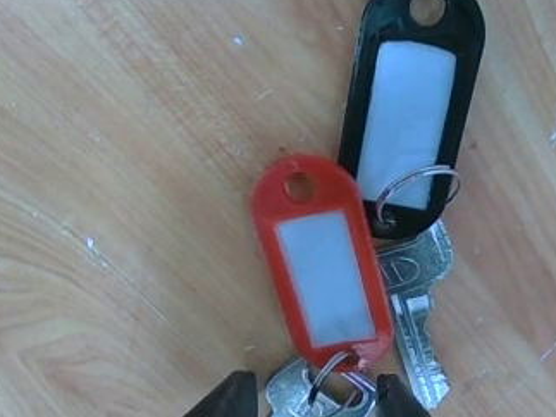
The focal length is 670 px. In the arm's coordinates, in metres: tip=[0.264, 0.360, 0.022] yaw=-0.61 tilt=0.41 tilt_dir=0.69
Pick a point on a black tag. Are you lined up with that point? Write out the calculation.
Black tag: at (457, 31)
Spot straight below the gripper: (313, 390)
Offset right in the image ≈ 0.027 m
Offset up in the image ≈ 0.074 m
Image right, in the arm's axes = (cos(yaw), sin(yaw)) = (cos(-0.61), sin(-0.61)) = (0.820, -0.573)
Image up, in the arm's axes = (-sin(yaw), cos(yaw)) = (0.573, 0.820)
Move = offset right × image right + offset up × image up = 0.027 × (0.820, -0.573) + 0.074 × (0.573, 0.820) = (0.065, 0.045) m
New position = tip + move = (0.264, 0.360) + (0.065, 0.045) = (0.329, 0.405) m
Distance to move = √(0.065² + 0.045²) = 0.079 m
Lined up (within 0.02 m)? 0.079 ≥ 0.02, so no
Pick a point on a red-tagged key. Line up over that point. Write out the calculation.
Red-tagged key: at (307, 204)
Spot straight below the gripper: (313, 390)
Offset right in the image ≈ -0.001 m
Offset up in the image ≈ 0.045 m
Image right, in the arm's axes = (cos(yaw), sin(yaw)) = (cos(-0.61), sin(-0.61)) = (0.820, -0.573)
Image up, in the arm's axes = (-sin(yaw), cos(yaw)) = (0.573, 0.820)
Move = offset right × image right + offset up × image up = -0.001 × (0.820, -0.573) + 0.045 × (0.573, 0.820) = (0.025, 0.037) m
New position = tip + move = (0.264, 0.360) + (0.025, 0.037) = (0.289, 0.397) m
Distance to move = √(0.025² + 0.037²) = 0.045 m
Lined up already (within 0.02 m)? 0.045 ≥ 0.02, so no
